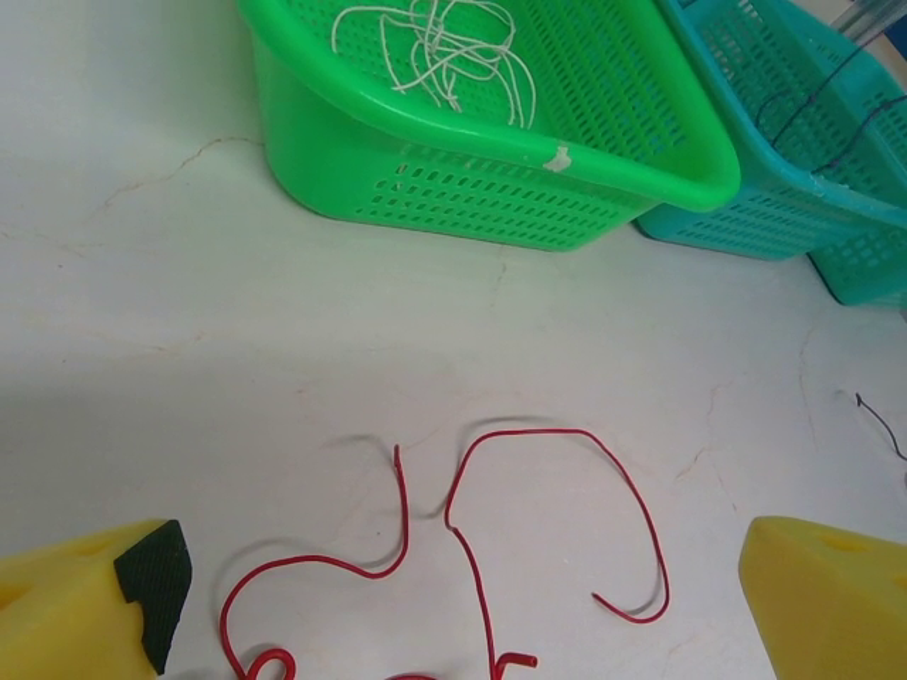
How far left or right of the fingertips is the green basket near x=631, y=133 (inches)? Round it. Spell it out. Four inches right.
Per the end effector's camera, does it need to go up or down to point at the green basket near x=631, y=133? Up.
